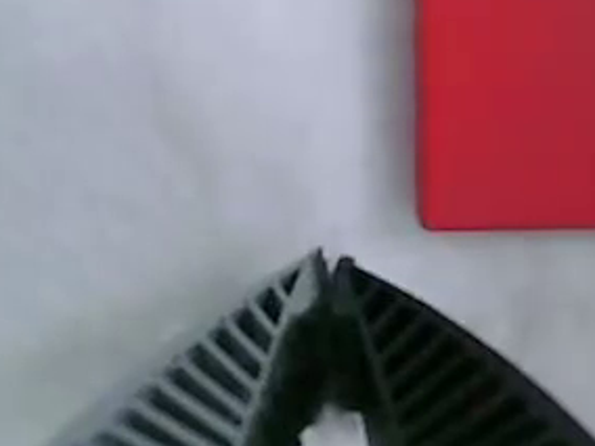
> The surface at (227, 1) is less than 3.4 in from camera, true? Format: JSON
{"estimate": false}
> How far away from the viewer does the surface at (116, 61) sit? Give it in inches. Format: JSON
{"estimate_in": 5.1}
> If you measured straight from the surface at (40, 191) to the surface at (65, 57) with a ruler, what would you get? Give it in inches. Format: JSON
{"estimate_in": 0.7}
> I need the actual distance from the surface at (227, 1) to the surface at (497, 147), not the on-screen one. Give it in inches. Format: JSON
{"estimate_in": 1.7}
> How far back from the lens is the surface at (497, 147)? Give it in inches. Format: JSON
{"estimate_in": 4.8}
